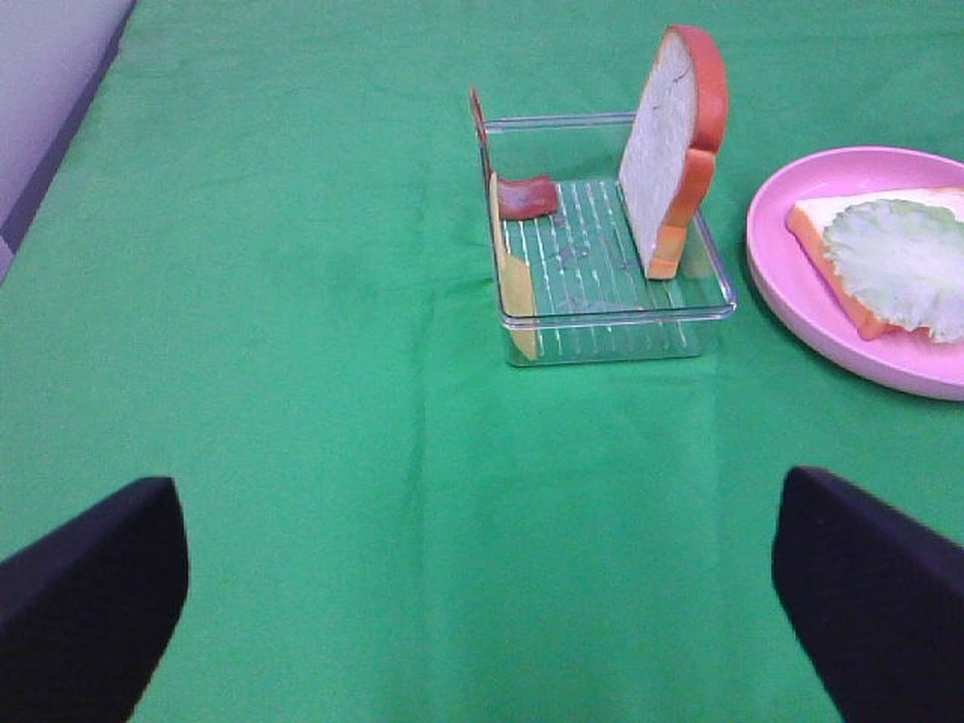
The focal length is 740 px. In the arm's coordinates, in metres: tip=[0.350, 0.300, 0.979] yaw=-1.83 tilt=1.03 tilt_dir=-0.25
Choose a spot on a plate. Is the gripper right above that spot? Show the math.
Plate: at (784, 295)
Where the gripper would land: below the picture
Offset right in the picture: about 0.186 m
Offset up in the picture: about 0.241 m
Picture right, in the arm's axes = (cos(yaw), sin(yaw)) = (cos(-1.83), sin(-1.83)) = (-0.256, -0.967)
Picture up, in the arm's axes = (-sin(yaw), cos(yaw)) = (0.967, -0.256)
Move = offset right * picture right + offset up * picture up = 0.186 * (-0.256, -0.967) + 0.241 * (0.967, -0.256) = (0.185, -0.242) m
Target = tip + move = (0.350, 0.300) + (0.185, -0.242) = (0.535, 0.058) m
Distance to move = sqrt(0.185^2 + (-0.242)^2) = 0.305 m
Lined up (within 0.02 m)? 0.305 >= 0.02, so no
